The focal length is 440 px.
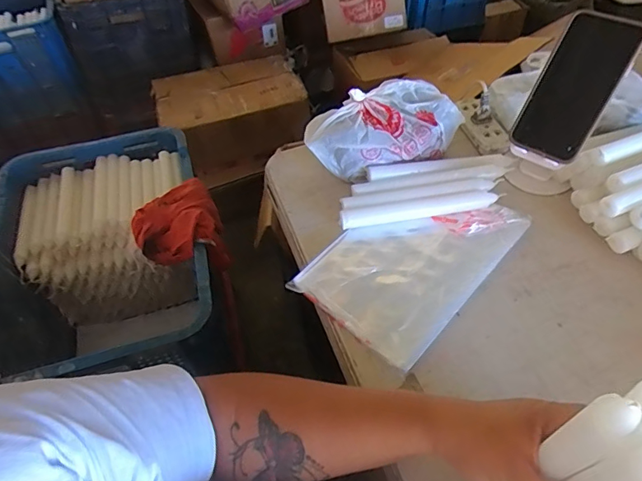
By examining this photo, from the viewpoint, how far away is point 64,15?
1337mm

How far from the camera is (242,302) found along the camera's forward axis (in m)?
1.346

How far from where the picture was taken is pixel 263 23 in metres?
1.548

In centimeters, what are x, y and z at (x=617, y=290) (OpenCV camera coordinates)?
(32.2, 5.5, 48.5)

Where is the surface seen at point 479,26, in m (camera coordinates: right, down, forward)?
(0.705, -0.955, 1.979)

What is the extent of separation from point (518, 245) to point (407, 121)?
211mm

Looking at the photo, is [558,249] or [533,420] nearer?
[533,420]

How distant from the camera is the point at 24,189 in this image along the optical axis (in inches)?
37.78

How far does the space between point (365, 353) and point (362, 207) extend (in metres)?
0.187

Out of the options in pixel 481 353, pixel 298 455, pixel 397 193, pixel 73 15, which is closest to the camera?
pixel 298 455

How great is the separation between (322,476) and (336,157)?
370 millimetres

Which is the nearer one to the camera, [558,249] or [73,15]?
[558,249]

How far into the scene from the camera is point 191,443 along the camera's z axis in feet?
1.070

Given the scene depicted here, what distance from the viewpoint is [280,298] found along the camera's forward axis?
134.1 cm

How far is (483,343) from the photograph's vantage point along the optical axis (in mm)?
447

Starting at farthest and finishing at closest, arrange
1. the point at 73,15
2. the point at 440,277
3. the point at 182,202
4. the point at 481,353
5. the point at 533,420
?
the point at 73,15
the point at 182,202
the point at 440,277
the point at 481,353
the point at 533,420

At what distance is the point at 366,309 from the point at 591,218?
0.285m

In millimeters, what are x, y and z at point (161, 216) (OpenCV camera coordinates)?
(-288, -43, 801)

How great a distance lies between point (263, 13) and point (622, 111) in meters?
1.193

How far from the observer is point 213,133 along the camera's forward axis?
132.8 cm

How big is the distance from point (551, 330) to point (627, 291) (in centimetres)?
10.8

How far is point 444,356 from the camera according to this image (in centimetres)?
43.7

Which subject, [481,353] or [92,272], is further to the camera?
[92,272]
